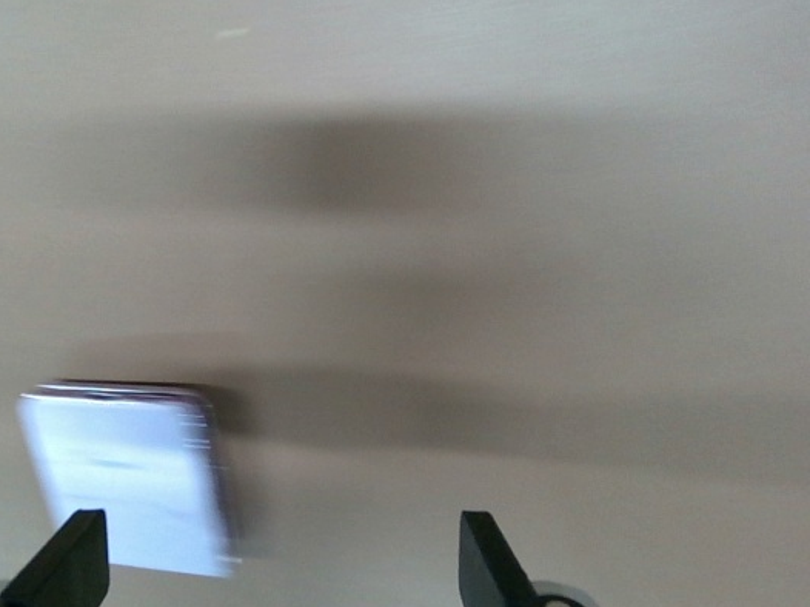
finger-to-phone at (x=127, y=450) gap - 10 centimetres
